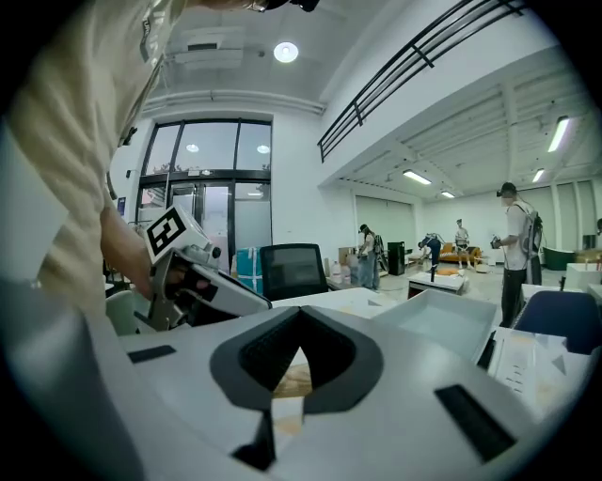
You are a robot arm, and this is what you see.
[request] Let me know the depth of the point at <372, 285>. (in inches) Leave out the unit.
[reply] 117.7
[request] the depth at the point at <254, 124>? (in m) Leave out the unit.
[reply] 3.331
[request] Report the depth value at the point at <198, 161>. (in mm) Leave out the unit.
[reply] 2855
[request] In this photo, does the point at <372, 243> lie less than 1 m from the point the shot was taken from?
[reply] No
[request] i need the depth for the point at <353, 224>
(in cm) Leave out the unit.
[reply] 388.3
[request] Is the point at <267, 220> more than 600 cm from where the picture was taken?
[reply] No
